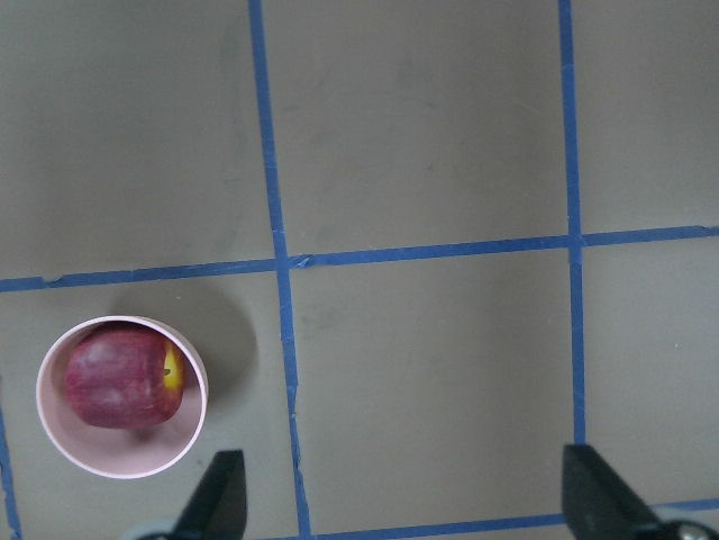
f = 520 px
**Quick check: fingertips to the apple at pixel [126, 370], along the approach axis, how far, in cm? Roughly is fine. Return JSON.**
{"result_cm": 19}

**How far off are the gripper fingertips from the bowl at pixel [108, 452], in cm? Roughly is fine. Return JSON.**
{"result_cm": 31}

**Would the gripper have to move left or right to meet the apple at pixel [126, 370]? Return JSON.**
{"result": "left"}

